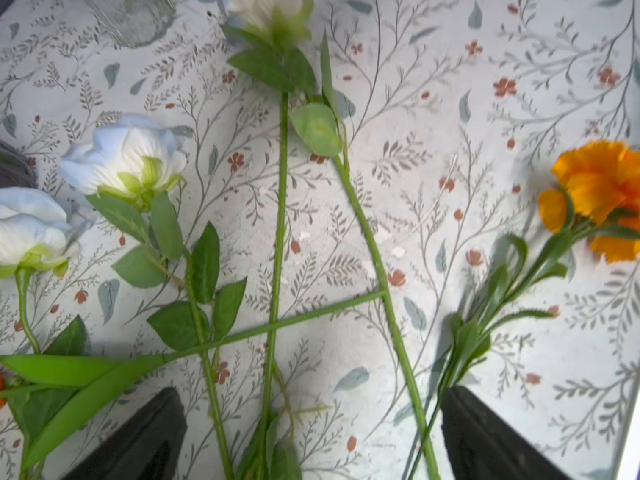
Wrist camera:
What's the depth of the orange marigold at (625, 197) in this frame? About 17.3cm.
what depth is the surface at (505, 371) at About 18.9cm.
Any idea how far the surface at (593, 248) is from the orange marigold at (625, 197)? About 4.4cm.
Tell me the distance from the camera to the surface at (593, 248). About 20.4cm.
For this image, determine the depth of the surface at (487, 209). About 21.9cm.
